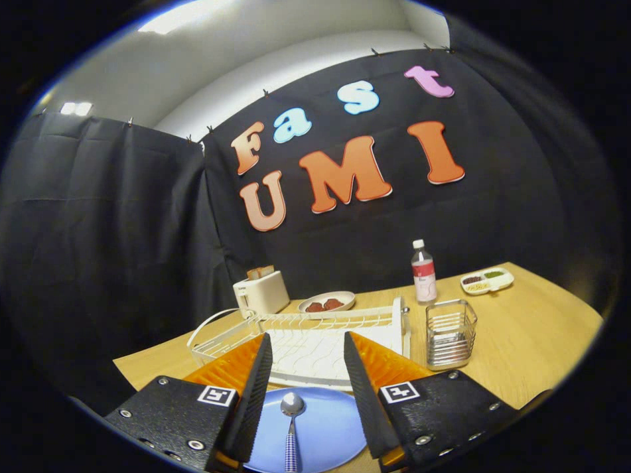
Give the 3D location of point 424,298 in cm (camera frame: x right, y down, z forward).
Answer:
(29.7, 18.9, 51.4)

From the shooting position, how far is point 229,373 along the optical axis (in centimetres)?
8.5

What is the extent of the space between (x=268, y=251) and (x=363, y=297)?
0.579 metres

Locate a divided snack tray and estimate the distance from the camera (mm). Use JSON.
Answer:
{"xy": [486, 280], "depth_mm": 474}

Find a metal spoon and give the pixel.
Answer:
(292, 413)

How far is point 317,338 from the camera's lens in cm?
46.7

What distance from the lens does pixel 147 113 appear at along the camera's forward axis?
1364mm

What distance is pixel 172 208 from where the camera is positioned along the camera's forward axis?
1.024 m

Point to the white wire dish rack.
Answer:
(311, 330)

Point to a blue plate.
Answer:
(331,430)

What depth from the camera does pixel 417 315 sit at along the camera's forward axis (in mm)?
480

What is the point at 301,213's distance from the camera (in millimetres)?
1009

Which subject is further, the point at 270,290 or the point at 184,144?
the point at 184,144

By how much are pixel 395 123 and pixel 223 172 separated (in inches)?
39.59

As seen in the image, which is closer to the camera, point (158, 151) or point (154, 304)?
point (154, 304)

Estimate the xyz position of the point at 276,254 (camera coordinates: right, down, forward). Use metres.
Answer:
(-0.198, 0.104, 1.087)

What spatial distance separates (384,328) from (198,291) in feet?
3.385

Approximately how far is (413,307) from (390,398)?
21.86 inches

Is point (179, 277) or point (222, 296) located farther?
point (222, 296)

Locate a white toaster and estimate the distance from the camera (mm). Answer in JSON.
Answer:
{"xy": [261, 292], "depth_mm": 692}

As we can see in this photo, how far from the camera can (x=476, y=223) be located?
672mm

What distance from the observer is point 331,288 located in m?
0.956

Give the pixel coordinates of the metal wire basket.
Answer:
(450, 334)
